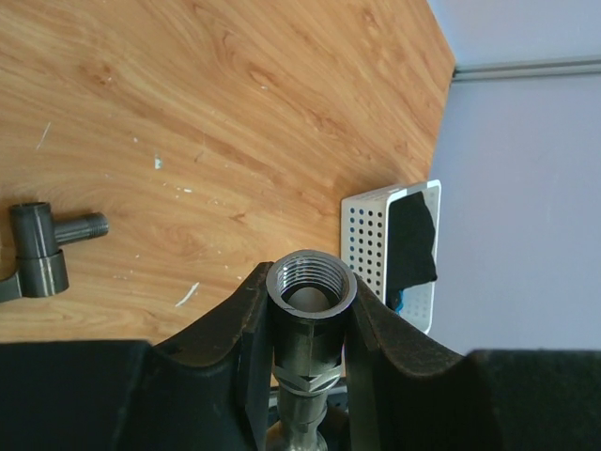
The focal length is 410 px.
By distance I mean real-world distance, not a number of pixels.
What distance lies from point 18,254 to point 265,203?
0.855 feet

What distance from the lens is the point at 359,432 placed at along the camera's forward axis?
0.087 metres

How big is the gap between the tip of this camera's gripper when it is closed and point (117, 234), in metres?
0.259

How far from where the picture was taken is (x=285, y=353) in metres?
0.126

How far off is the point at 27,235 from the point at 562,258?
84.4 centimetres

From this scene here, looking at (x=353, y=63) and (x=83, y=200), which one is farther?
(x=353, y=63)

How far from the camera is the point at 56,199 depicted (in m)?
0.310

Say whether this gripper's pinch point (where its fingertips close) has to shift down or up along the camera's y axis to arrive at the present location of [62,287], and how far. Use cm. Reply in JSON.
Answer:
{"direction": "down", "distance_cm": 2.6}

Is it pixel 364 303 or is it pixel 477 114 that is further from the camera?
pixel 477 114

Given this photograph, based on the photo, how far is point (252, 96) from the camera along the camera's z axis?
1.469ft

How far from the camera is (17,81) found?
0.281m

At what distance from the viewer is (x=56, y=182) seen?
1.012 feet

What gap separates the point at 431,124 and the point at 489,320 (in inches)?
16.67

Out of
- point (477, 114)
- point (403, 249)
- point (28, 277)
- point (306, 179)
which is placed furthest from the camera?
point (477, 114)

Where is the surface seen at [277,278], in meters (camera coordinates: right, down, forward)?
(-0.007, 0.017, 0.127)

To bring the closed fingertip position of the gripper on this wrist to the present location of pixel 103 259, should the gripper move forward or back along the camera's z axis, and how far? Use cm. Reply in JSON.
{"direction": "forward", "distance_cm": 19.6}

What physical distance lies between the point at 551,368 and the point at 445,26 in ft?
3.071

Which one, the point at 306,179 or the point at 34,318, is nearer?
the point at 34,318

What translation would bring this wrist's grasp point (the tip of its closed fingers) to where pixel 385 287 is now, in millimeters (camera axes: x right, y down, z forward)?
(121, 71, 440)

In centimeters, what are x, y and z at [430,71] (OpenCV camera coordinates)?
(26.3, -30.9, 80.9)

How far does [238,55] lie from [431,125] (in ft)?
1.794

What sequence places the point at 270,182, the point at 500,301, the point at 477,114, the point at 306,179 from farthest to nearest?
the point at 477,114, the point at 500,301, the point at 306,179, the point at 270,182

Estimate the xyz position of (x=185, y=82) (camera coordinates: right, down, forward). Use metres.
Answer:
(-0.107, -0.133, 0.381)

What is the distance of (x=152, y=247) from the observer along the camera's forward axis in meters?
0.380

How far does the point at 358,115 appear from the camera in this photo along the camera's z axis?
0.622 meters

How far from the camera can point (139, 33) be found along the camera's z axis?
341 mm

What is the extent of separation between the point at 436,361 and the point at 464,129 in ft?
3.165
